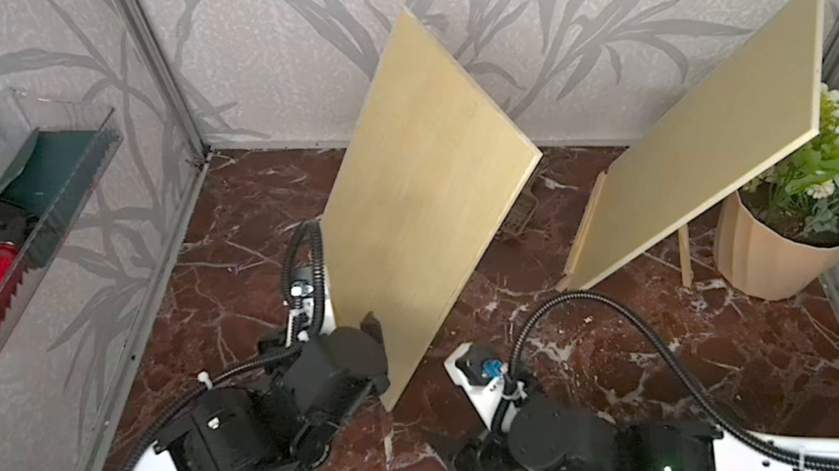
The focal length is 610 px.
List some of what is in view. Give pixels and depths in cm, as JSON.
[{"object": "green flat sheet", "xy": [51, 171], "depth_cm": 77.6}, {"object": "green white-flowered plant", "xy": [804, 195], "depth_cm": 94.2}, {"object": "beige ribbed flower pot", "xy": [756, 258], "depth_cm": 92.4}]
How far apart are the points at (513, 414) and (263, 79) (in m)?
0.817
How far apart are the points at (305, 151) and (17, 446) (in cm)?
66.6
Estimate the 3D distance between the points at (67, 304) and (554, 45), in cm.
87.6
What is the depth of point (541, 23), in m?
1.067
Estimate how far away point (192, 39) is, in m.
1.077
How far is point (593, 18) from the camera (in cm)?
106.0
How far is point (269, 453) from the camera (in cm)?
47.1
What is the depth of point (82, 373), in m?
0.918
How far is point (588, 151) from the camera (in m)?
1.223
